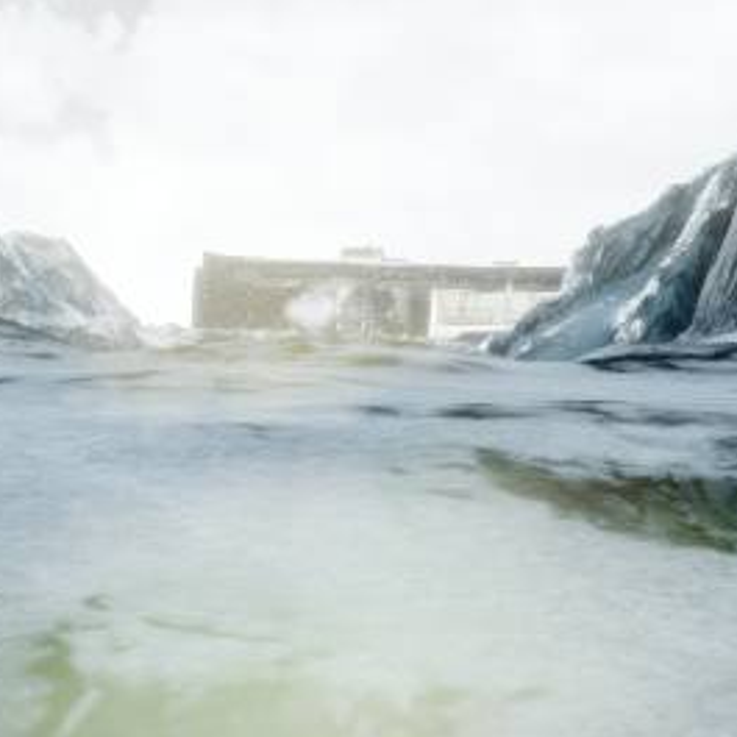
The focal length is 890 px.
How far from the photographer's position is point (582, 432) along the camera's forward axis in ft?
9.60

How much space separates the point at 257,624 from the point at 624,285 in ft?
52.7

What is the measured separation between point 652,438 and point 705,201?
13655mm

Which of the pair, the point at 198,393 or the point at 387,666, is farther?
the point at 198,393

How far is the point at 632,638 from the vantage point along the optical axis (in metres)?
1.39

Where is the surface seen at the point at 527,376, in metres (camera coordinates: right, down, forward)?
(1.28, 0.11, 7.57)

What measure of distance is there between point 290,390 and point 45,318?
3645 cm

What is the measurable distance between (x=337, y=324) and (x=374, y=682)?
164 feet

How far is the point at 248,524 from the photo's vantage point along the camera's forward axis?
183 cm

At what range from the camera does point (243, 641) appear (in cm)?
119

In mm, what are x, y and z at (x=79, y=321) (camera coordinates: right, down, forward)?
(-13083, -1968, 39098)

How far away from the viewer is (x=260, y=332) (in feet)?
154

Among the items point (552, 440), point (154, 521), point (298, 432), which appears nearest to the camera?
point (154, 521)

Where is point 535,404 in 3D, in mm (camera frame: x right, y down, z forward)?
(629, 158, 3518)

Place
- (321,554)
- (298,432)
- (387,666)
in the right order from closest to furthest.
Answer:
(387,666), (321,554), (298,432)

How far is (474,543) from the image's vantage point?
1796 millimetres

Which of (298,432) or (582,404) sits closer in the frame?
(298,432)

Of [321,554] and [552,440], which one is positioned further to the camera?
[552,440]

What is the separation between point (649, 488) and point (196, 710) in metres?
1.52

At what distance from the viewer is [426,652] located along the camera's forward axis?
1237 mm

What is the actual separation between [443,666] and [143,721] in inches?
16.5

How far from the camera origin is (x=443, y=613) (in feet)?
4.58

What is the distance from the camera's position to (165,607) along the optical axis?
1.29m
